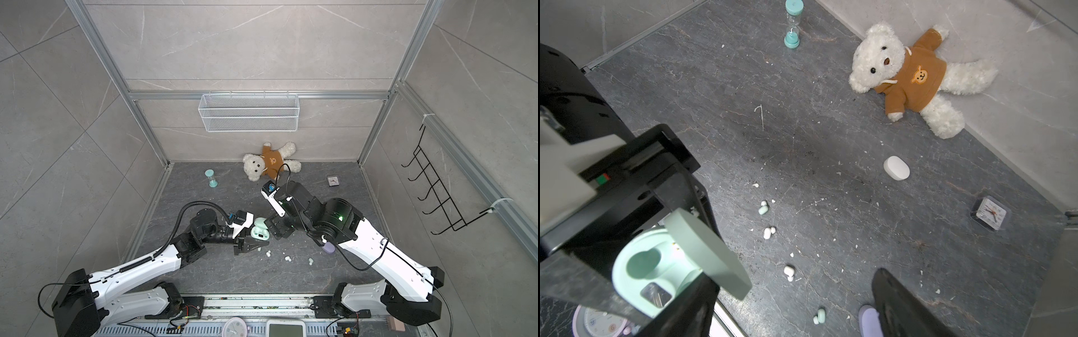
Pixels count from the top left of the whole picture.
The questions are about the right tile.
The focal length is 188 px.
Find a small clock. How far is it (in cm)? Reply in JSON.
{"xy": [990, 217], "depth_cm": 44.2}
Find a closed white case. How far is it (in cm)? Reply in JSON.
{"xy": [896, 169], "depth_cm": 44.7}
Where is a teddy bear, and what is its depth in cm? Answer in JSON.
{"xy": [913, 79], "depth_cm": 45.3}
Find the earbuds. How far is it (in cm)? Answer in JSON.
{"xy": [763, 210], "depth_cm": 40.4}
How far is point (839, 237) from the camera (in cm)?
41.7
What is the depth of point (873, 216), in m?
0.44
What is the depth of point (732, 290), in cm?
8.8
